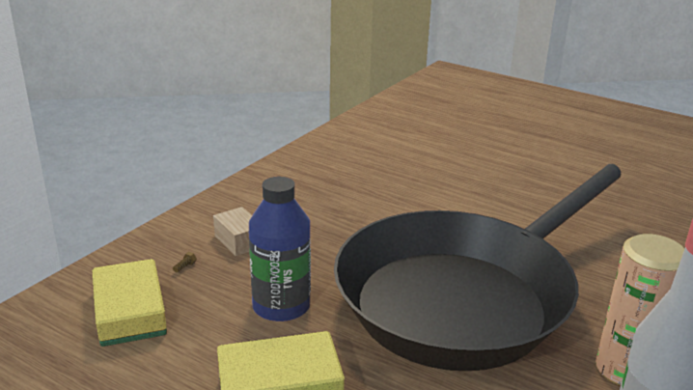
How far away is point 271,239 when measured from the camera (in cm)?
68.6

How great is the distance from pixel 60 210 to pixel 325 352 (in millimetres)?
2060

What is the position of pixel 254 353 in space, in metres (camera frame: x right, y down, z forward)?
(-0.078, 0.134, 0.632)

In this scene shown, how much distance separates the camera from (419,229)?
83.4 cm

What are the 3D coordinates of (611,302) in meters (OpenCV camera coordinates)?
(0.231, 0.094, 0.642)

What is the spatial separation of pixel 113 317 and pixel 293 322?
6.57 inches

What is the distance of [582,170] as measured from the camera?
104.1cm

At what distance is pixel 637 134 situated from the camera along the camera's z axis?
115.7 centimetres

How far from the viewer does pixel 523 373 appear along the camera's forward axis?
26.42 inches

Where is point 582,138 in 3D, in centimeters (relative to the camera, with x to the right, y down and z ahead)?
(36.3, -8.7, 113.8)

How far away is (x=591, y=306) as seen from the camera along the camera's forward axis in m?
0.761

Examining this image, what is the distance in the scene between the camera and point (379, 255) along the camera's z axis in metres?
0.809

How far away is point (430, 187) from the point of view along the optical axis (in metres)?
0.984

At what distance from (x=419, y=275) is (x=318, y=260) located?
4.50 inches

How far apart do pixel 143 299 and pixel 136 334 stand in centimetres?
3.3

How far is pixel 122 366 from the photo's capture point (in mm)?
670

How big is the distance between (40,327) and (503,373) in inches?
17.15
